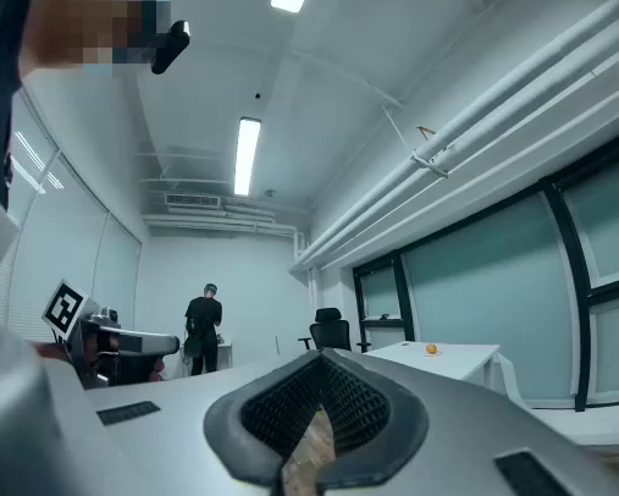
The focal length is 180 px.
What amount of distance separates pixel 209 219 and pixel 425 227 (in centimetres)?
316.4

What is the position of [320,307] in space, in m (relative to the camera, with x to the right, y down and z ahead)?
(0.194, 1.085, 3.273)

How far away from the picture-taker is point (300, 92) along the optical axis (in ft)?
5.626

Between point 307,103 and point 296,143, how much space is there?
601 millimetres

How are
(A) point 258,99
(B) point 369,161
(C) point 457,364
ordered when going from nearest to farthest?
1. (C) point 457,364
2. (A) point 258,99
3. (B) point 369,161

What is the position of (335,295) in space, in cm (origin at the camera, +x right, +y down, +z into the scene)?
(42.2, 78.3, 298.7)

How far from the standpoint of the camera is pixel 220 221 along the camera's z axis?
3074 mm

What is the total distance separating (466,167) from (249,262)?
3497 mm

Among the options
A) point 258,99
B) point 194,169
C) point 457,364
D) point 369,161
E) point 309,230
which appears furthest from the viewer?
point 309,230

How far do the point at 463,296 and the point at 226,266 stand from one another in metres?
3.588

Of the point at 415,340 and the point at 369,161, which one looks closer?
the point at 415,340

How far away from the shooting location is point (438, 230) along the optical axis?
164.5 cm

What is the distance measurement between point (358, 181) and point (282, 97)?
1.404 meters

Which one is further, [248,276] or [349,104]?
[248,276]

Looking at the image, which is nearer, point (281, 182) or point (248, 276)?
point (281, 182)

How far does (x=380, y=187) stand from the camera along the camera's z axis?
1377mm

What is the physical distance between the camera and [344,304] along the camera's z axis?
273.7 cm

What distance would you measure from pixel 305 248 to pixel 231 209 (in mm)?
1617

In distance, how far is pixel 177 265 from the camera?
3.006 meters

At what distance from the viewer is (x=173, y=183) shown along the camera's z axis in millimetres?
2817

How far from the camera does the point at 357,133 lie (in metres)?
2.227

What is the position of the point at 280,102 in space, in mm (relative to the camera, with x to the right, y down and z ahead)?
(-354, -1656, 1807)

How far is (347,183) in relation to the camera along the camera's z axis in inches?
104.92
